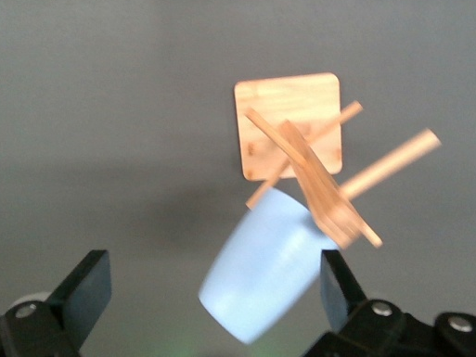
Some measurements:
Input: Does the width of the pale-blue cup at (267, 263) exceed 6 inches? Return a boolean.
Output: False
Input: What's the biggest dimension of the pale-blue cup at (267, 263)?
Output: Approximately 4.2 inches.
